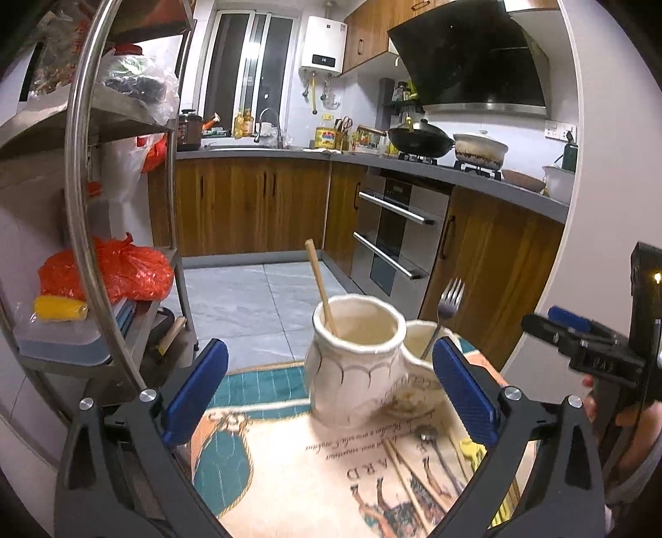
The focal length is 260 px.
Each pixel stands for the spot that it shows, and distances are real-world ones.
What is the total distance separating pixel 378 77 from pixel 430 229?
1599mm

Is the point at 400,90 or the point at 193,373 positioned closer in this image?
the point at 193,373

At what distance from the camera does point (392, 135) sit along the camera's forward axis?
1158 mm

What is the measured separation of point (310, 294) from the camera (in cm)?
147.3

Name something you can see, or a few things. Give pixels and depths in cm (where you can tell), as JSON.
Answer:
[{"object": "oven", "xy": [393, 231], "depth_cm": 103.5}, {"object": "wooden chopstick", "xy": [320, 285], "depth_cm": 23.1}, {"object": "red bag", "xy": [119, 269], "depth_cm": 40.0}, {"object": "steel shelf rack", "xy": [83, 207]}]

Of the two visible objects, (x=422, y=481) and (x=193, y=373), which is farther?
(x=422, y=481)

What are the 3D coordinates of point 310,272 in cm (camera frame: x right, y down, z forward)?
(-11.7, 0.7, 172.7)

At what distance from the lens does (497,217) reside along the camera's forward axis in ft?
1.84

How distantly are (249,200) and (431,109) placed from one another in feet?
4.31

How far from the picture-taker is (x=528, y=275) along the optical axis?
19.03 inches

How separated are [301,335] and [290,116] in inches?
67.90

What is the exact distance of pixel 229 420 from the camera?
0.23 metres

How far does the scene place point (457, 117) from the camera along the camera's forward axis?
3.822ft

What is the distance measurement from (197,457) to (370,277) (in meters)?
1.12

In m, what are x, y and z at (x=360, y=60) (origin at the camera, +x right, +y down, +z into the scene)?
(0.238, -1.515, 1.354)

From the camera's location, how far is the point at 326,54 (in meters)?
1.49

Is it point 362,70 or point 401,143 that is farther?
point 362,70

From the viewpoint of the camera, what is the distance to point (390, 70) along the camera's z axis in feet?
4.53
